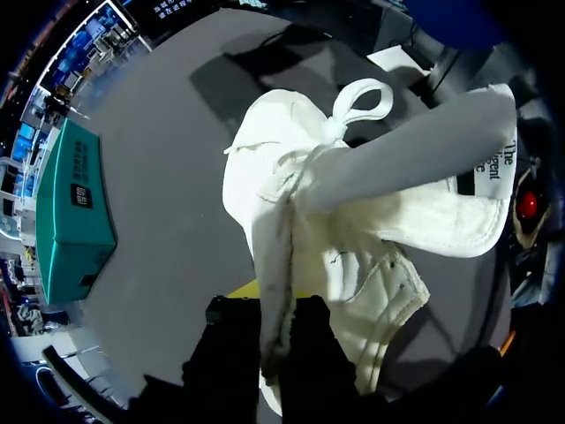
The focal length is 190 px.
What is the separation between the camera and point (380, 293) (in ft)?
0.519

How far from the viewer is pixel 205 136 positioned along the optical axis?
259 millimetres

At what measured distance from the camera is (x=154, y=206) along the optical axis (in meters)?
0.253

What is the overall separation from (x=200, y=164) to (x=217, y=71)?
8.52 inches

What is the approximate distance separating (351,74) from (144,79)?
54.3 centimetres

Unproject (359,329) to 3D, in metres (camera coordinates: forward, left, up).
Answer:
(0.155, -0.088, -0.125)

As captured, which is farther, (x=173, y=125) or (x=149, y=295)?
(x=173, y=125)

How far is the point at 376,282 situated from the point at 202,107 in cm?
35.8

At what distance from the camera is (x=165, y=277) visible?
0.766 feet

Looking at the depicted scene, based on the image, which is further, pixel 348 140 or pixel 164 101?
pixel 164 101

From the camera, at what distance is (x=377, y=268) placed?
15.9cm

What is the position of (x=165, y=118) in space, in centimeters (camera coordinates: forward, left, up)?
(28.1, 21.3, 17.8)

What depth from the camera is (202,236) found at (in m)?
0.235

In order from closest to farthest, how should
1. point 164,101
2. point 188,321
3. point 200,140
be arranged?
point 188,321
point 200,140
point 164,101

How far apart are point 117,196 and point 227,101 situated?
0.280 meters

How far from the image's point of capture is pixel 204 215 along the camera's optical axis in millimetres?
239

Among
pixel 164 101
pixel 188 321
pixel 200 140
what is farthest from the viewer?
pixel 164 101

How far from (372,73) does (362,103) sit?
97 mm

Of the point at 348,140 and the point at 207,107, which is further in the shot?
the point at 207,107

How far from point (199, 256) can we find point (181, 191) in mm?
99

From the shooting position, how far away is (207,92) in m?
0.276

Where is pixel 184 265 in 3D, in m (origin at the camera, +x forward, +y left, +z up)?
(0.232, 0.130, -0.076)

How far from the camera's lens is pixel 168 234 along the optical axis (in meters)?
0.243
